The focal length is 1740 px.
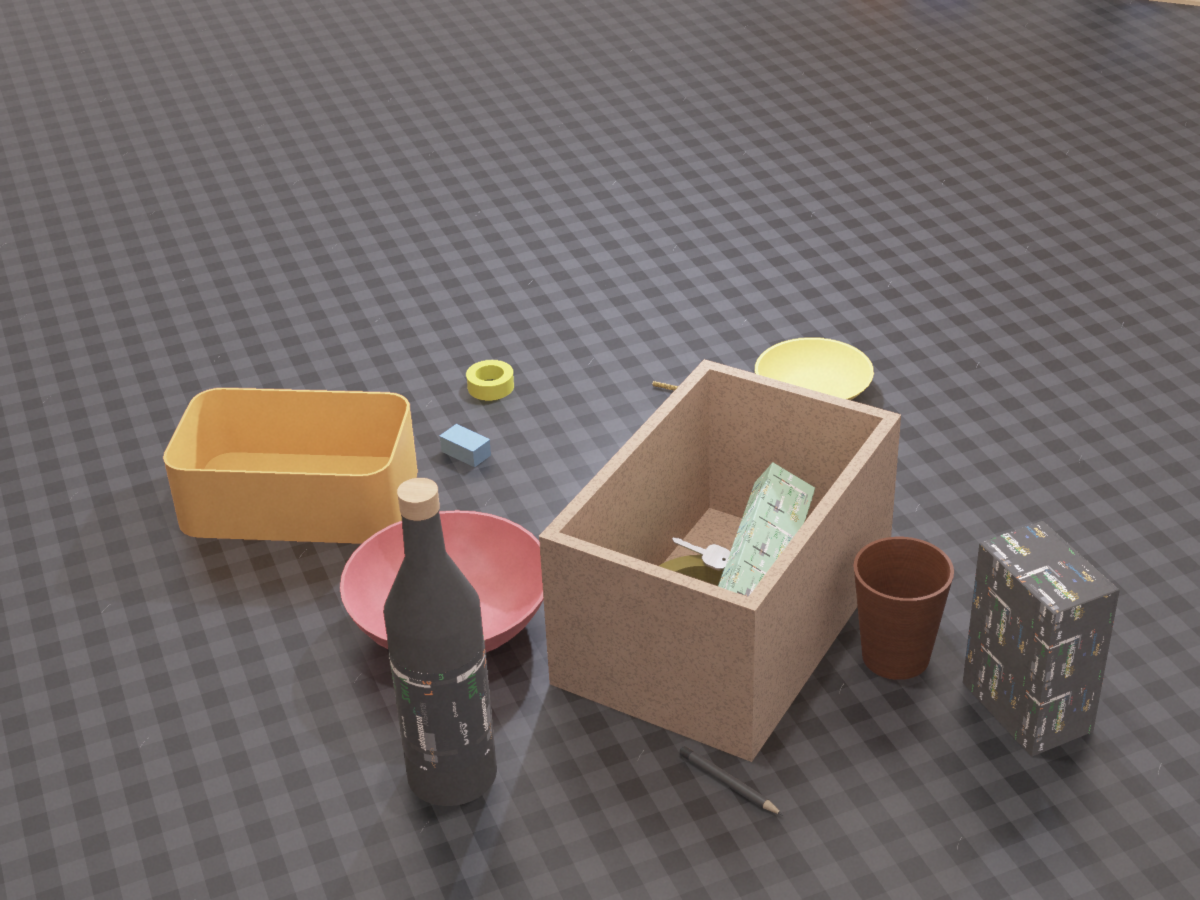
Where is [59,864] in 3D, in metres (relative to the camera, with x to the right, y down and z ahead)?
(-0.436, 0.334, 1.407)

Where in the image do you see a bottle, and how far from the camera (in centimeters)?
(438, 661), 134.6 centimeters

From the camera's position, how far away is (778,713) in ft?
4.917

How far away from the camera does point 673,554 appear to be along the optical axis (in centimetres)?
168.9

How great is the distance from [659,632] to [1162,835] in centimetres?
43.2

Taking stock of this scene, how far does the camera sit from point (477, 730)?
1.408m

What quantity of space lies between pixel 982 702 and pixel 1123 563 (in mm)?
247

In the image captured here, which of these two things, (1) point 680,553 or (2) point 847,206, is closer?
(1) point 680,553

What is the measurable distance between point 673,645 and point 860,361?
1.908ft

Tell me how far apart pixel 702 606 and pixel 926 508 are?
1.387 ft

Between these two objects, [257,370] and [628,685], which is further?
[257,370]

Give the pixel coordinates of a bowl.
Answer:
(818,366)

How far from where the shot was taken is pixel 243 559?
171.1 centimetres

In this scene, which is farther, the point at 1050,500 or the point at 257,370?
the point at 257,370

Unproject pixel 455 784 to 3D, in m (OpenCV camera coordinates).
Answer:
(-0.118, 0.274, 1.428)

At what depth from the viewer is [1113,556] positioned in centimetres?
166.8

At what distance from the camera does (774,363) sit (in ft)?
6.321

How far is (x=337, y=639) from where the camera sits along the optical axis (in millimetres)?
1612

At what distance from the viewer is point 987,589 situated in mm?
1451
